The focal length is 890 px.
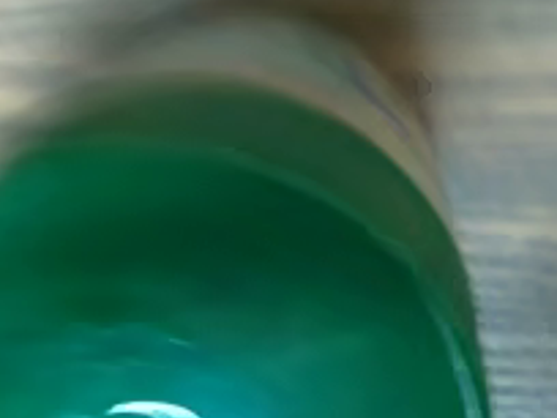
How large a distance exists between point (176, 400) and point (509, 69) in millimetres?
96

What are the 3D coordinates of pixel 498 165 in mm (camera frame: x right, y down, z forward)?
(39, -8, 160)

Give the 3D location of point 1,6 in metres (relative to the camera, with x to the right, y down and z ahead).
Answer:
(-0.050, -0.037, 0.157)

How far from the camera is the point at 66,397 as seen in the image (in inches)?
3.34

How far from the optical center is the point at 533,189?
0.529 feet

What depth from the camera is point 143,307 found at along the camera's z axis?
8.2cm

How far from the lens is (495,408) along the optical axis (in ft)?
0.581

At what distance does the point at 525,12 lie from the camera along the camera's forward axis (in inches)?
5.95

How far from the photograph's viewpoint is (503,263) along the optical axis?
16.6 centimetres

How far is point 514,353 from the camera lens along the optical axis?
0.566 feet

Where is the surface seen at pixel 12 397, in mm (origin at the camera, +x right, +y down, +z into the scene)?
(-26, 18, 86)

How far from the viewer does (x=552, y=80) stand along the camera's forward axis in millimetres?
155

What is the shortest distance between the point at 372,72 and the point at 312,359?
0.263 ft

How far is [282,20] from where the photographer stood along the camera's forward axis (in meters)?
0.153

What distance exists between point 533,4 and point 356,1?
3.0cm
